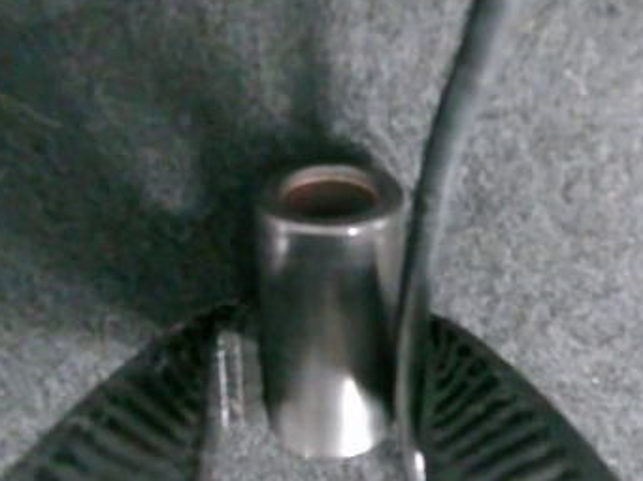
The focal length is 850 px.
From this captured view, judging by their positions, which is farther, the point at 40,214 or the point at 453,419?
the point at 40,214

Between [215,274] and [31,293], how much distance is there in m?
0.034

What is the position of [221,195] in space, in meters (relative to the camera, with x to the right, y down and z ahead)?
(-0.018, -0.008, 0.150)

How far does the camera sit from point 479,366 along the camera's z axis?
0.372ft

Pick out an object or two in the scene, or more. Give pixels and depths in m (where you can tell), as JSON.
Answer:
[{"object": "dark metal sleeve", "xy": [329, 280], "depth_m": 0.114}, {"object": "black cable", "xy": [502, 16]}]

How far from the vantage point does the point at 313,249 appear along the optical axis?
112 millimetres

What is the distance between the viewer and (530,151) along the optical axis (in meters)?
0.156

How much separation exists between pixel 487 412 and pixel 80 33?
0.281 feet

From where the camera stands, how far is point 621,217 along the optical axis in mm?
163

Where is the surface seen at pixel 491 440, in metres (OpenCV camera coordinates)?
(0.019, 0.022, 0.099)

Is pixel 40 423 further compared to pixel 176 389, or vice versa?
pixel 40 423

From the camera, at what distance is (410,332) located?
0.418ft

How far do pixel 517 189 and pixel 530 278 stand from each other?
0.020 m

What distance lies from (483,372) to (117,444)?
4.6 cm

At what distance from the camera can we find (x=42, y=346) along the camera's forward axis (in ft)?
0.540

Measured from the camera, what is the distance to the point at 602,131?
0.154 m

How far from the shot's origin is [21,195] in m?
0.149

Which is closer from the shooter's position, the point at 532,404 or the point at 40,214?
the point at 532,404
